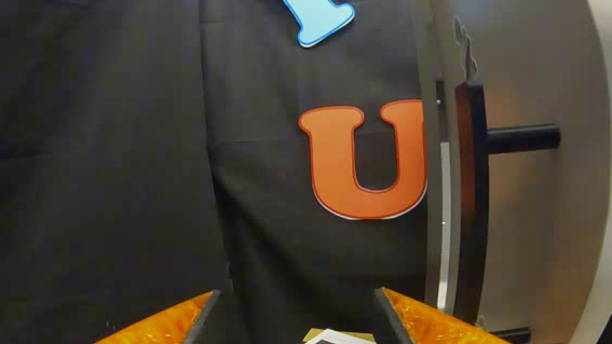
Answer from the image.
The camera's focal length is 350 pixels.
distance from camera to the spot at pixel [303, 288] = 37.3 inches.
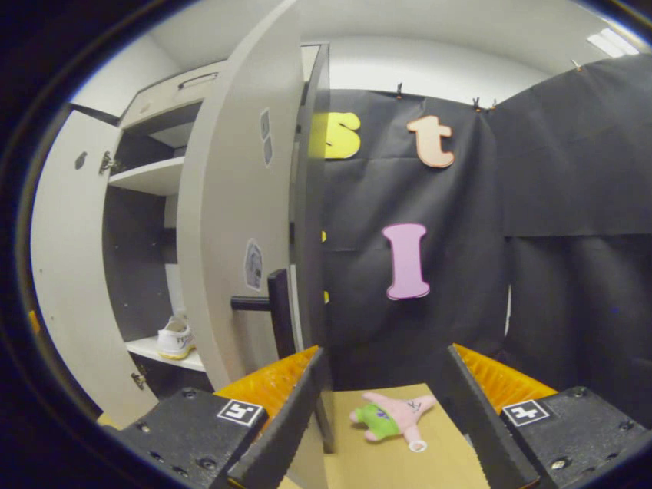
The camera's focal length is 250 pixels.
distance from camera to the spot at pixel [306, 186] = 14.1 inches.
